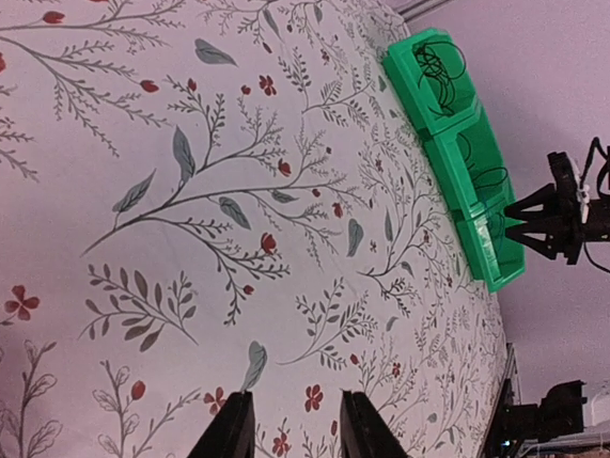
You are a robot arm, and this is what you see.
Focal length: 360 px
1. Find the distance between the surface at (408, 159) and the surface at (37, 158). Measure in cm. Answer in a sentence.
The distance from the surface at (408, 159) to the surface at (37, 158) is 36.6 cm.
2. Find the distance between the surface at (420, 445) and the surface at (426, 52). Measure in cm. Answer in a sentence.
The distance from the surface at (420, 445) to the surface at (426, 52) is 48.9 cm.
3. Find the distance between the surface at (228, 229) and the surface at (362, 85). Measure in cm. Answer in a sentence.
The distance from the surface at (228, 229) to the surface at (362, 85) is 25.0 cm.
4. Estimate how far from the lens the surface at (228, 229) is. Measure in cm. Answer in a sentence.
In this image, the depth of the surface at (228, 229) is roughly 18.0 cm.
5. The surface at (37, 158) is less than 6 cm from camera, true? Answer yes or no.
No.
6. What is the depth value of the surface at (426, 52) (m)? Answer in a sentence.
Seen from the camera, the surface at (426, 52) lies at a depth of 0.462 m.
